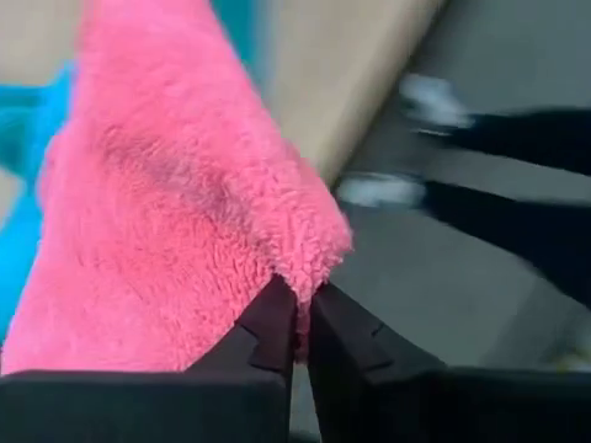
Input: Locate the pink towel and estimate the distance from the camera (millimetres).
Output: (291, 266), 100mm
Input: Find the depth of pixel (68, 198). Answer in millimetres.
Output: 137
